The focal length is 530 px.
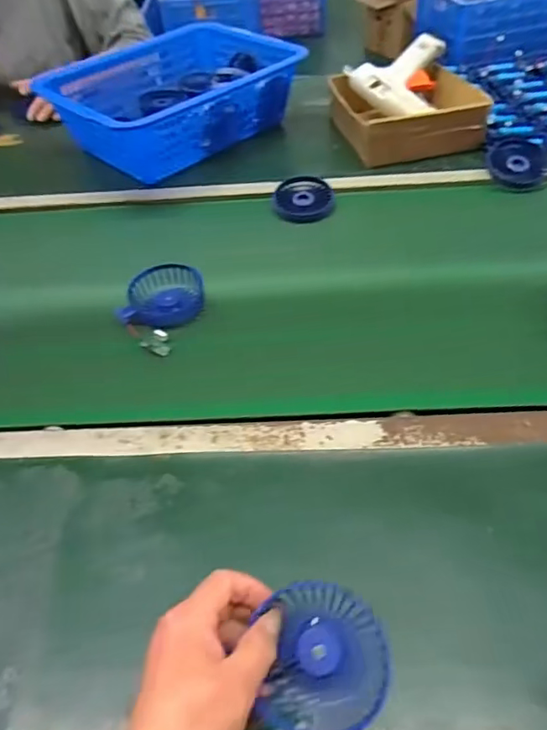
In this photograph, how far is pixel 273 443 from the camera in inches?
19.97

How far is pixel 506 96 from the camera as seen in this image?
0.917 metres

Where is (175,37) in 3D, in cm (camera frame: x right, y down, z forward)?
(-18.0, -60.2, 97.6)

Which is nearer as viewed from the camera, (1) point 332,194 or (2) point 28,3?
(1) point 332,194

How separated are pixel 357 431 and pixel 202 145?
0.569 meters

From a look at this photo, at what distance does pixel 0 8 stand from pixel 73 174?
1.159 ft

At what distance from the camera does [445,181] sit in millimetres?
787

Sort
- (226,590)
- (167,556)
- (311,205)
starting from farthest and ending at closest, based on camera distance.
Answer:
(311,205)
(167,556)
(226,590)

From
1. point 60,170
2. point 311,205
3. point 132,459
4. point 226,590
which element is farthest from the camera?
point 60,170

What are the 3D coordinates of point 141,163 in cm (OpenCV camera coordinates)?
(-19.8, -30.2, 79.5)

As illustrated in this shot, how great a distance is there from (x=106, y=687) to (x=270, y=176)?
31.05 inches

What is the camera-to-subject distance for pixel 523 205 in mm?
763

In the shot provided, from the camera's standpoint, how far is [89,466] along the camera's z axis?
505mm

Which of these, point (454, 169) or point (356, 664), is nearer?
point (356, 664)

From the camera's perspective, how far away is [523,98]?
0.898 meters

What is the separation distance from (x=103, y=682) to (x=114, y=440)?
210mm

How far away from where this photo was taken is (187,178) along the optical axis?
873mm

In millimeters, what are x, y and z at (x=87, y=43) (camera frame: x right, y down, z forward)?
(-389, -674, 1112)

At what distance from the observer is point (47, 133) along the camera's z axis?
100.6cm

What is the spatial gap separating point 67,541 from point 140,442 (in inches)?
4.32

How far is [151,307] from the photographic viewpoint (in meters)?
0.632

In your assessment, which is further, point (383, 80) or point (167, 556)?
point (383, 80)

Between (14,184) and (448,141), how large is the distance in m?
0.790
